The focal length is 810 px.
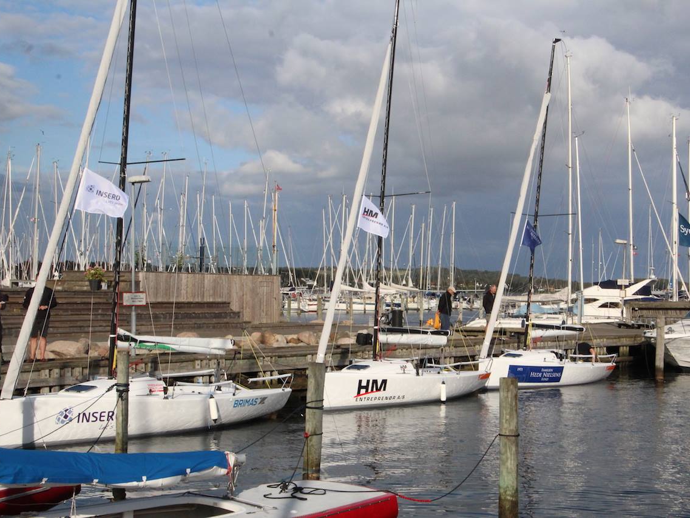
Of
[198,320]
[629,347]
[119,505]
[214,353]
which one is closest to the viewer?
[119,505]

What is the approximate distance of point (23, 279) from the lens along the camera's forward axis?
59.2 meters

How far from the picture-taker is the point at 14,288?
102 feet

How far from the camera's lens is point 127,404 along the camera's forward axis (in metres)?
14.0

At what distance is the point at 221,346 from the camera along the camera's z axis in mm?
20411

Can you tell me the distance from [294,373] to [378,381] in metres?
3.12

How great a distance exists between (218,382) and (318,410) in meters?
7.58

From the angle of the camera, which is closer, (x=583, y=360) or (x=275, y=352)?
(x=275, y=352)

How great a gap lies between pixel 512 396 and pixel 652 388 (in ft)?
70.2

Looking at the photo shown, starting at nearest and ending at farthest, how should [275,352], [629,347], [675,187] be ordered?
[275,352] → [629,347] → [675,187]

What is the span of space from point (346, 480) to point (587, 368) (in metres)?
17.2

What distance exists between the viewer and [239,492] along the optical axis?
36.5 feet

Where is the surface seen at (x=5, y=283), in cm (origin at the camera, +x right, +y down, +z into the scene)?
(-2046, 146, 4901)

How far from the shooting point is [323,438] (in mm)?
19082

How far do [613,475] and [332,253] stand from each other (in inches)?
2465

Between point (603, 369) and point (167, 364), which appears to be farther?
point (603, 369)

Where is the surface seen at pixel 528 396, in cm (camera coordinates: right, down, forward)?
(613, 461, 2709)

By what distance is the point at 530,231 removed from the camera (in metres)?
28.9

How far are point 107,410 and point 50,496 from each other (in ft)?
19.1

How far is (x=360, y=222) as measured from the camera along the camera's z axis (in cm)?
2136

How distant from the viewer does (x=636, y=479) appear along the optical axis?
15.7 meters

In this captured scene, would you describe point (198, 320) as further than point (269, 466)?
Yes

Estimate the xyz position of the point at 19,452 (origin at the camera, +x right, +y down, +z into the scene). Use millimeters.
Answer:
(-3892, 2309, 9720)
